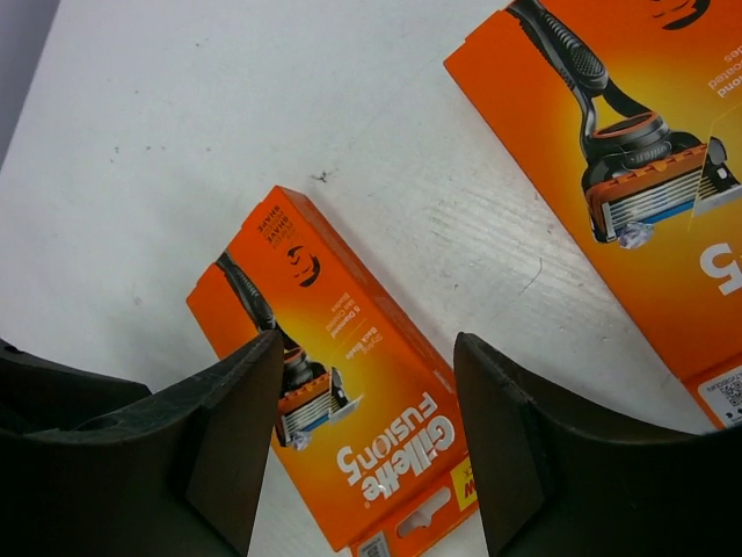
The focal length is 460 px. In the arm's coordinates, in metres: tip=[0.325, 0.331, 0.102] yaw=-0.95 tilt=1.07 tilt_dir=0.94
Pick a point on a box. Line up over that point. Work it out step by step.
Box: at (369, 443)
Where the gripper would land: (456, 333)
Error right in the picture ≈ -0.037 m
Error up in the picture ≈ -0.053 m
Picture right, in the arm's axes = (cos(yaw), sin(yaw)) = (cos(-0.95), sin(-0.95)) = (0.582, -0.813)
Picture up, in the arm's axes = (-sin(yaw), cos(yaw)) = (0.813, 0.582)
Move = error right × picture right + error up × picture up = -0.037 × (0.582, -0.813) + (-0.053) × (0.813, 0.582) = (-0.065, -0.001) m
Goal = tip + move = (0.325, 0.331) + (-0.065, -0.001) = (0.260, 0.330) m
Distance to move = √((-0.065)² + (-0.001)²) = 0.065 m
Lined up to begin with (within 0.02 m)? 0.065 ≥ 0.02, so no
